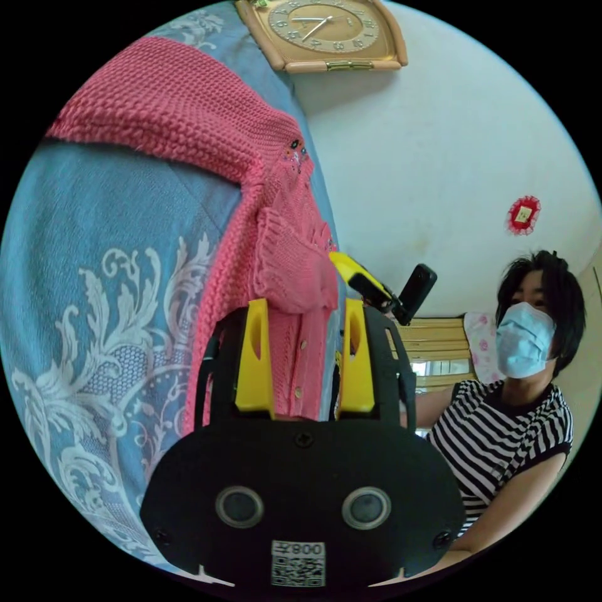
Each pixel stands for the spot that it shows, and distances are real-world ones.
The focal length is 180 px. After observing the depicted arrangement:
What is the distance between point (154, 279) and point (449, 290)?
77.67 inches

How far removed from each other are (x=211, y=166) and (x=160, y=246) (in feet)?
0.33

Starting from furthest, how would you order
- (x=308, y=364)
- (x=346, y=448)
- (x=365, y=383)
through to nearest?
(x=308, y=364) → (x=365, y=383) → (x=346, y=448)

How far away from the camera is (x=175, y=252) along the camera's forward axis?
0.13 m

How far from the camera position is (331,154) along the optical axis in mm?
585

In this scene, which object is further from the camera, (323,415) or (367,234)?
(367,234)

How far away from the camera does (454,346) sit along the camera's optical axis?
5.737 ft

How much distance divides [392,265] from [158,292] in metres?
1.39

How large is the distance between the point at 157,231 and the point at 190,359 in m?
0.12

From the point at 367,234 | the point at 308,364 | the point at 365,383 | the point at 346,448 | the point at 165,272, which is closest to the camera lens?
the point at 346,448

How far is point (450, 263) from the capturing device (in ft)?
3.39

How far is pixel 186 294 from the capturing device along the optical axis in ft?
0.46

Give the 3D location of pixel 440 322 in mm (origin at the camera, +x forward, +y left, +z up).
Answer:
(1878, -1783, -209)

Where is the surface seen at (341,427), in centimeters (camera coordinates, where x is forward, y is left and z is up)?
(4.9, -1.3, -4.0)

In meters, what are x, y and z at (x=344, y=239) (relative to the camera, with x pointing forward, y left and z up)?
(1.056, -0.263, 0.422)

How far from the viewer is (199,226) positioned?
15.0 cm

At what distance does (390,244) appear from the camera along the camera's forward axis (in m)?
1.03

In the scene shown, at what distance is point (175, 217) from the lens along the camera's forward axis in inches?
4.77

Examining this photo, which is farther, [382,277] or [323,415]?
[382,277]

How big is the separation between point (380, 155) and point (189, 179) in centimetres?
79.2

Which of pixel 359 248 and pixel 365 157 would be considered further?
pixel 359 248

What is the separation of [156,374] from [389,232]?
1162 mm

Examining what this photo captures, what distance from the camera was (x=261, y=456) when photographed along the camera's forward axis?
0.04 m
